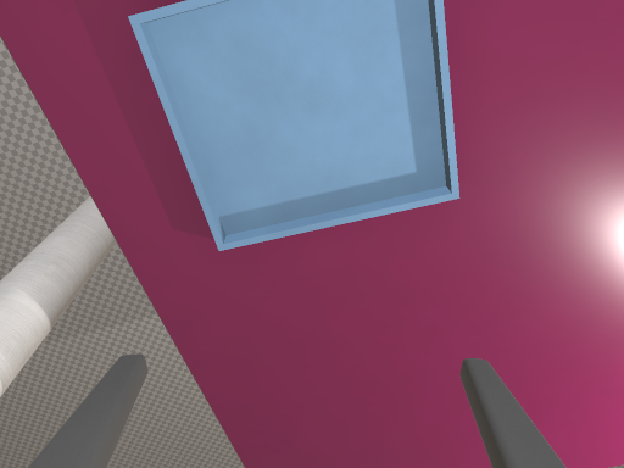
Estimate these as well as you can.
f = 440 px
From this vantage point, how far off is the tray at 305,109? Report lengths in cm. Return JSON. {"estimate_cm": 37.4}
Which one is closer up, the spot at pixel 260,6 or the spot at pixel 224,439? Return JSON. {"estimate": "spot at pixel 260,6"}
Q: distance between the tray at 305,109 and the spot at pixel 580,467? Report lengths in cm. Return JSON. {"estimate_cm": 62.3}
Between the spot at pixel 564,421 and the spot at pixel 384,329, what's the distance? Report lengths in cm. Return JSON. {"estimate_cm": 29.1}
The spot at pixel 580,467 or the spot at pixel 384,329, which one's closer? Return JSON. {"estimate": "spot at pixel 384,329"}
how far away is the spot at pixel 611,361 from the camera in this shot
Report lengths in cm. Return JSON. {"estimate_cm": 52.4}
Has the spot at pixel 564,421 got more than 90 centimeters of space between it and the camera? Return JSON. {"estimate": false}
